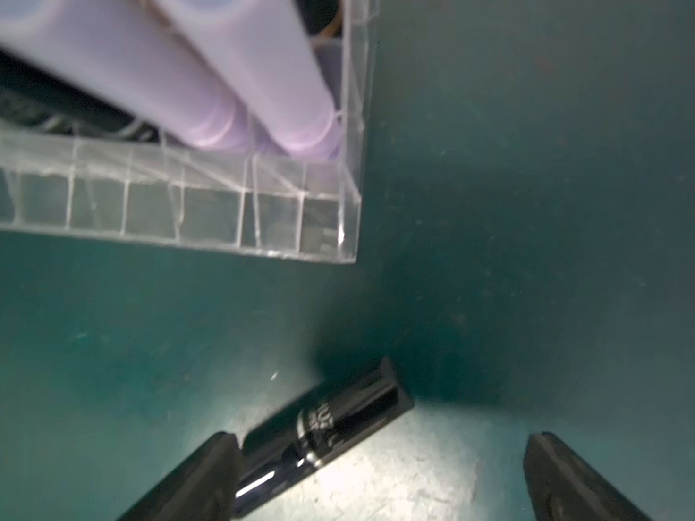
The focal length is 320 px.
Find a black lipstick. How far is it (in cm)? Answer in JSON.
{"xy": [324, 424], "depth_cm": 11.6}
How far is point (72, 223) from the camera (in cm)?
13.7
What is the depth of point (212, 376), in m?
0.134
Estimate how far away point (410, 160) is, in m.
0.132
